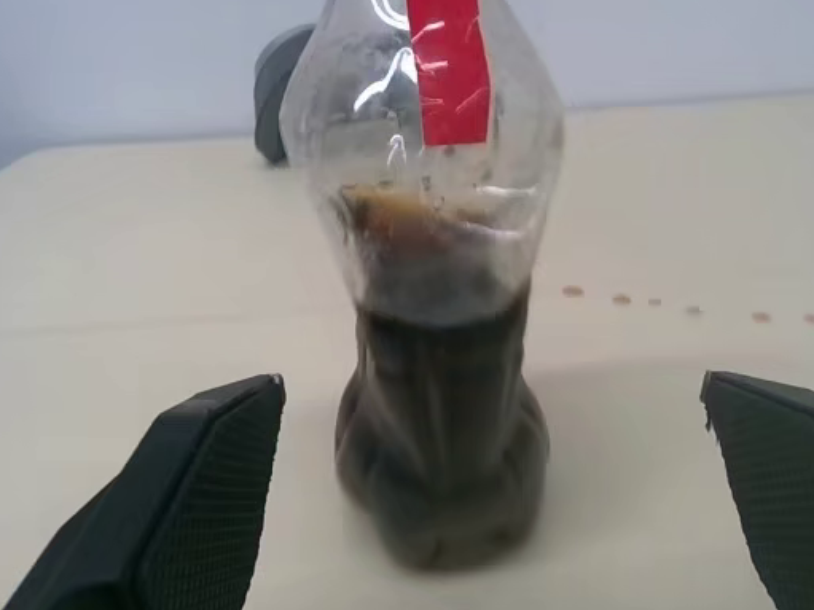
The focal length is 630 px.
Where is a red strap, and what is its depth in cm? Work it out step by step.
Position in the image: (448, 27)
Edges: (412, 52), (484, 44)
Span in the image = √((484 − 412)² + (52 − 44)²) = 72 px
Actual span ≈ 1.2 cm
Distance from the camera = focal length × actual span ÷ span in the image = 630 × 1.2 ÷ 72 = 10.5 cm
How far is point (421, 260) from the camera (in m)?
0.118
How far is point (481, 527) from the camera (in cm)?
15.4
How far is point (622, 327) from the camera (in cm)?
25.7
